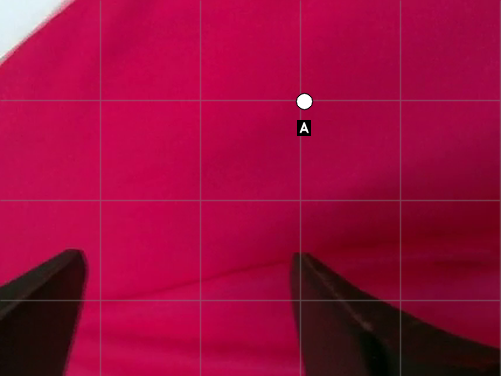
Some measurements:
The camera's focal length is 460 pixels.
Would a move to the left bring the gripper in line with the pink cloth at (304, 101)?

Nope

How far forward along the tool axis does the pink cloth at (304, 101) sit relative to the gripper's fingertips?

10.5 centimetres

